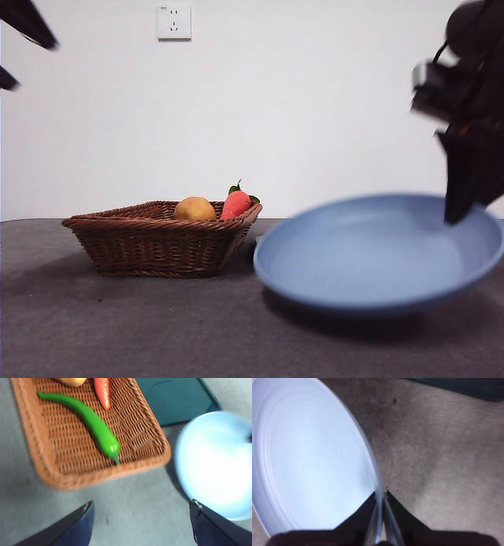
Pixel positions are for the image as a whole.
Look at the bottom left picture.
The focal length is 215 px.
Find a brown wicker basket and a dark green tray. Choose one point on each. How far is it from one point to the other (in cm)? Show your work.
Brown wicker basket: at (34, 451), depth ≈ 25.6 cm
Dark green tray: at (178, 393), depth ≈ 50.5 cm
Difference in the image plane ≈ 25.6 cm
Depth difference = 50.5 − 25.6 = 24.9 cm
Straight-line distance = √(difference in the image plane² + depth difference²) = √(25.6² + 24.9²) = 35.7 cm
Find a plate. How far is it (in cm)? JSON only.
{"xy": [225, 465], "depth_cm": 44.7}
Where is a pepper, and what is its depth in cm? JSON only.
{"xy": [88, 420], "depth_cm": 33.5}
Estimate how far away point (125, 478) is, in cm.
35.0
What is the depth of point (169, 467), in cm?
39.4
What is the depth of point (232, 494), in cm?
41.7
